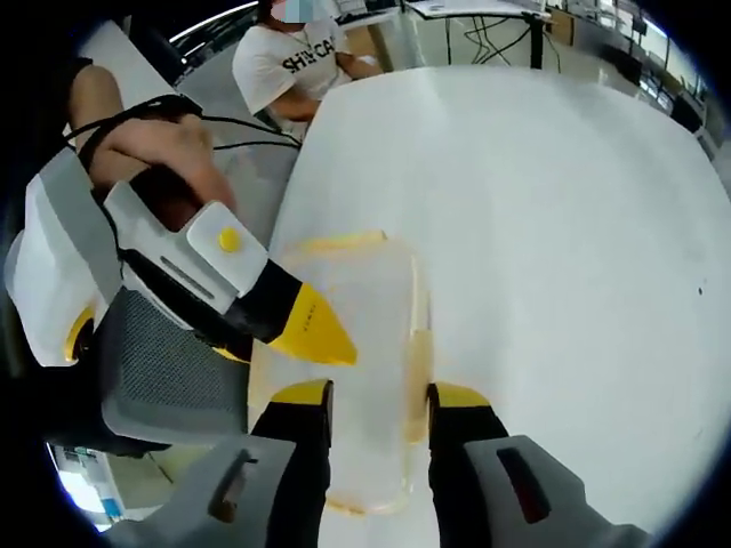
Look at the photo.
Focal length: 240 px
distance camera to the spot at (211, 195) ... 2.8 inches
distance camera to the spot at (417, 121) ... 11.3 inches
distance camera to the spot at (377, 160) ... 10.9 inches
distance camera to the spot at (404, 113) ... 11.9 inches
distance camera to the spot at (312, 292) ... 3.8 inches
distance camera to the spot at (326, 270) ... 9.5 inches
